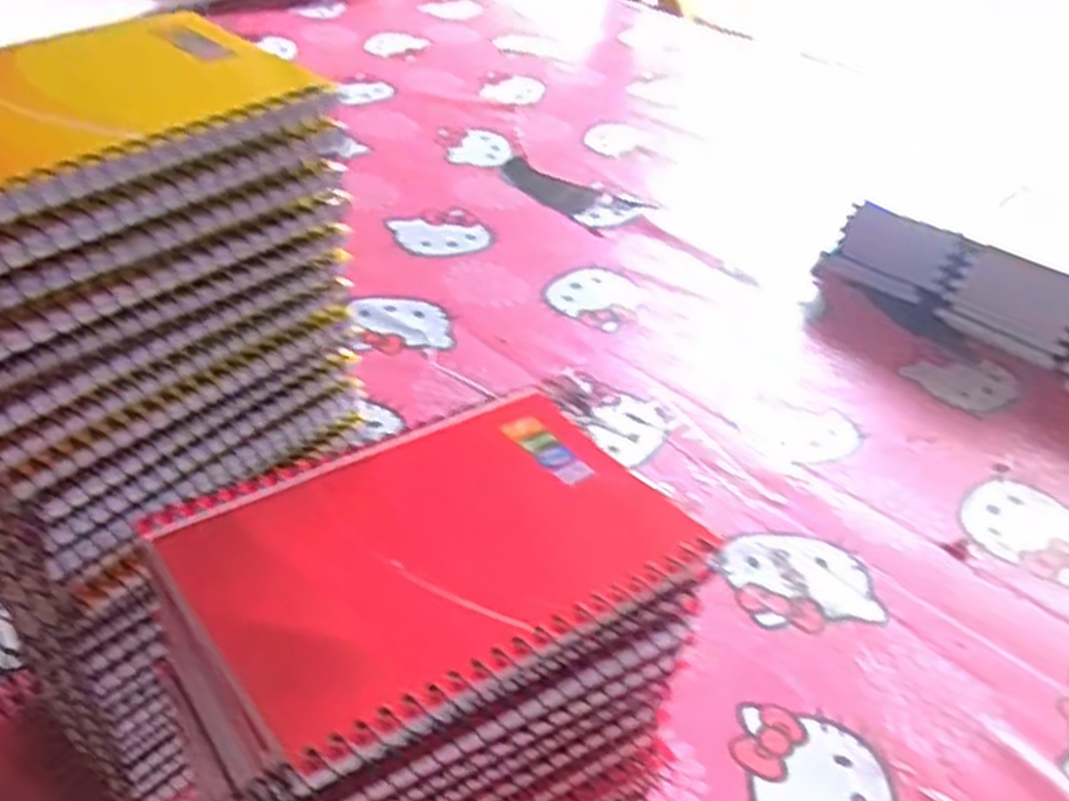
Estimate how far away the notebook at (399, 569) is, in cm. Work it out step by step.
Opposite edges: (223, 778), (719, 542)
Physical span ≈ 14.5 cm
Apparent span = √((719 - 223)² + (778 - 542)²) = 549 px
Focal length ≈ 970 px
Distance from the camera = focal length · physical span / apparent span = 970 · 14.5 / 549 = 25.6 cm
